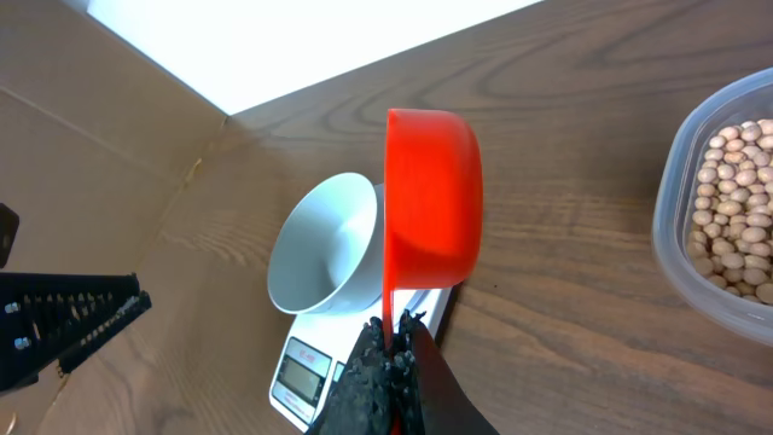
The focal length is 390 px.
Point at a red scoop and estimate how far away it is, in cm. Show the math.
Pixel: (431, 198)
Edges: (384, 227), (481, 229)
Size in pixels = √((481 - 384)² + (229 - 227)²) = 97 px
Real size ≈ 2.5 cm
Distance from the camera = focal length · real size / size in pixels = 390 · 2.5 / 97 = 10.1 cm
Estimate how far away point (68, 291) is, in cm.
24.4
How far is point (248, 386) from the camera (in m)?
0.409
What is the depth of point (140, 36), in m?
0.831
